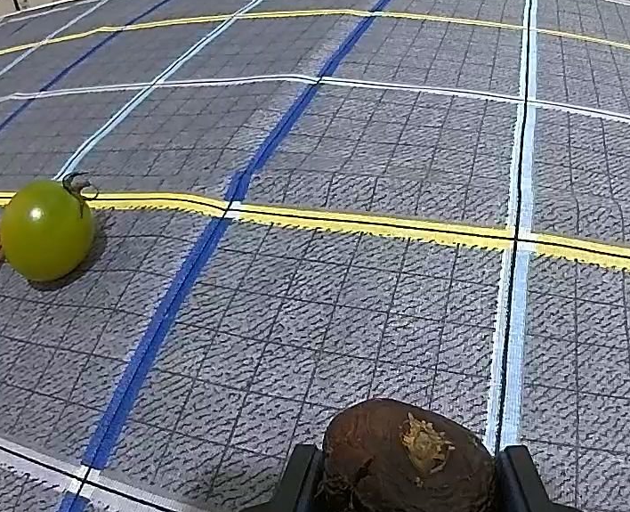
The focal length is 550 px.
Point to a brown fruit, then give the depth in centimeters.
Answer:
[407,483], 9.5 centimeters

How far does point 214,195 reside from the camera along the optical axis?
210mm

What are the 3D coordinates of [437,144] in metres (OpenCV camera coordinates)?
(0.049, -0.046, 0.218)

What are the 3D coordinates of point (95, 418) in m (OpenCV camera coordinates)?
(-0.065, 0.044, 0.144)

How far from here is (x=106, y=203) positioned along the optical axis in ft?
0.720

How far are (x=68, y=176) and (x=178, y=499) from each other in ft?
0.578

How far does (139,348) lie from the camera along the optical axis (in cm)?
16.0

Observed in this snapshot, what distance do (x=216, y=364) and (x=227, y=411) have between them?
0.016m

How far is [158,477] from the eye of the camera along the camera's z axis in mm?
128

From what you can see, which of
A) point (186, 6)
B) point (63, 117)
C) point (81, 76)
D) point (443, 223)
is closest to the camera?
point (443, 223)

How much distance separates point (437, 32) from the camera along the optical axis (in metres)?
0.313

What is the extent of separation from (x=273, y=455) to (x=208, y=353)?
39mm

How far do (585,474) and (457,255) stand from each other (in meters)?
0.081

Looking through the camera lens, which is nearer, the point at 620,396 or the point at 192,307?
the point at 620,396

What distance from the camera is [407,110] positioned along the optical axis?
0.242 m

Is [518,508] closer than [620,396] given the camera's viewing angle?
Yes

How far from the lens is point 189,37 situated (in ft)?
1.172

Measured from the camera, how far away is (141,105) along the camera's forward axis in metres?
0.285
